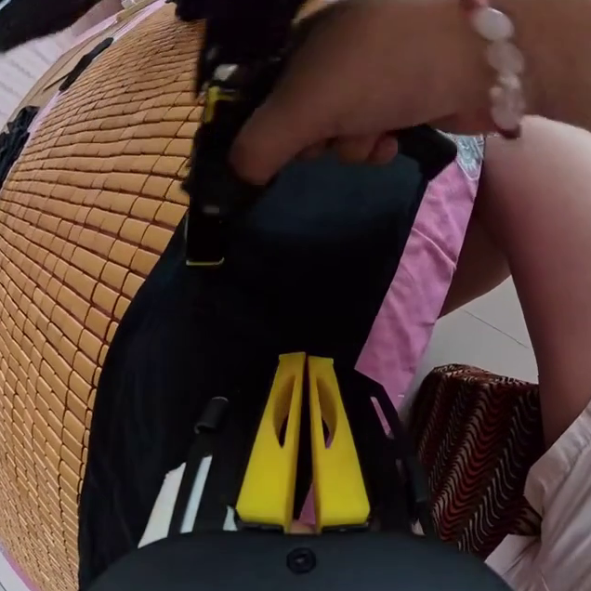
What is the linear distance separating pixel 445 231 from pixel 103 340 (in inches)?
13.96

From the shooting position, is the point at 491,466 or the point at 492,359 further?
the point at 492,359

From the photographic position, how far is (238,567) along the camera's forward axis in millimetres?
33

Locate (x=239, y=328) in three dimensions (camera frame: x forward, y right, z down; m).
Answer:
(0.190, -0.042, 0.023)

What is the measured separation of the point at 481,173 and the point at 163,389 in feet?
1.312

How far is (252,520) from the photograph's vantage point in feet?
0.159

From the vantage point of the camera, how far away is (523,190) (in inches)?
7.75

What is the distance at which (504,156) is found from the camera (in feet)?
0.714

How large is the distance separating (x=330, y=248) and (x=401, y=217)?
66 mm

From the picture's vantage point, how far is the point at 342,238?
198 millimetres

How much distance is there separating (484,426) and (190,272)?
1.467ft

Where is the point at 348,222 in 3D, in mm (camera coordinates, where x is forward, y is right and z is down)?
(201, 40, -58)

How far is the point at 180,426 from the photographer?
18.0cm

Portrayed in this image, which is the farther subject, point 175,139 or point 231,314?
point 175,139

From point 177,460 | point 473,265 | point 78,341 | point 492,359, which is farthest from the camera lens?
point 492,359

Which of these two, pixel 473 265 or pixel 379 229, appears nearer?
pixel 379 229

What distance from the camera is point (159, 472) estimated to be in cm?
17.5

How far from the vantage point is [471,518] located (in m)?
0.227

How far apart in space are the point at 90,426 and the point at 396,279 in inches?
13.21

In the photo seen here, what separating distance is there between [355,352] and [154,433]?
0.182 metres

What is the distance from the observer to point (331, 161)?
0.703 ft

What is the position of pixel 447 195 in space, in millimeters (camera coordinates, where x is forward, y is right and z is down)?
(217, 139, -101)

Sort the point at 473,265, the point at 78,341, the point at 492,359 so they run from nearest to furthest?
the point at 78,341 < the point at 473,265 < the point at 492,359
